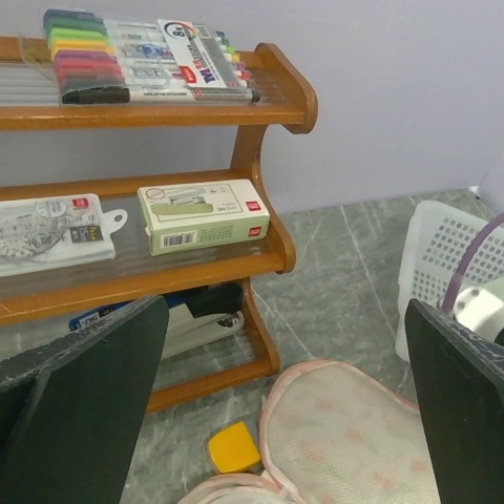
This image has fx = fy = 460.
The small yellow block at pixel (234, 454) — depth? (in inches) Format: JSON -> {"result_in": 17.1}
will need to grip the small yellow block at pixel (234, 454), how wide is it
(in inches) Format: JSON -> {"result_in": 1.7}
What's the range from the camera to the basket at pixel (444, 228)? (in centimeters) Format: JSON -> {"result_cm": 65.1}
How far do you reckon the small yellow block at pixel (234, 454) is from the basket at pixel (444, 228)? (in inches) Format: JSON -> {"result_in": 16.3}
